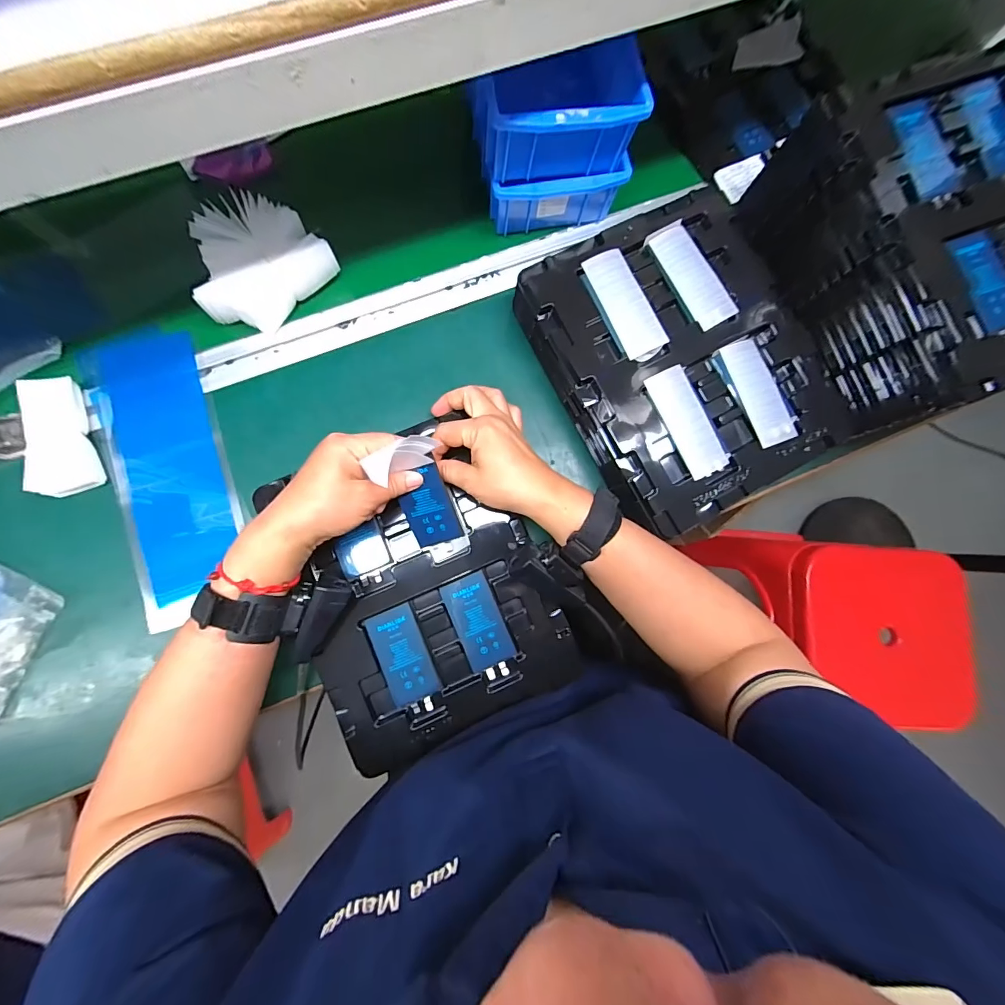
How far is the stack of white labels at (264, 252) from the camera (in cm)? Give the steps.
Opposite edges: (203, 261), (338, 261)
True size ~ 12.6 cm
Size in pixels = 338 - 203 = 135 px
Focal length ~ 430 px
Depth = focal length * true size / size in pixels = 430 * 12.6 / 135 = 40.1 cm
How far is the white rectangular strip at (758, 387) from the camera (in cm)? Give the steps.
Opposite edges: (731, 342), (785, 442)
True size ~ 10.6 cm
Size in pixels = sqrt((785 - 731)**2 + (442 - 342)**2) = 114 px
Depth = focal length * true size / size in pixels = 430 * 10.6 / 114 = 40.0 cm
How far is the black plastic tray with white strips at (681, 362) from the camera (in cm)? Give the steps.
Opposite edges: (609, 227), (755, 493)
True size ~ 29.4 cm
Size in pixels = sqrt((755 - 609)**2 + (493 - 227)**2) = 303 px
Depth = focal length * true size / size in pixels = 430 * 29.4 / 303 = 41.7 cm
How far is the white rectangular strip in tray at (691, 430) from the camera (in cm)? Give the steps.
Opposite edges: (659, 372), (713, 474)
True size ~ 10.5 cm
Size in pixels = sqrt((713 - 659)**2 + (474 - 372)**2) = 115 px
Depth = focal length * true size / size in pixels = 430 * 10.5 / 115 = 39.3 cm
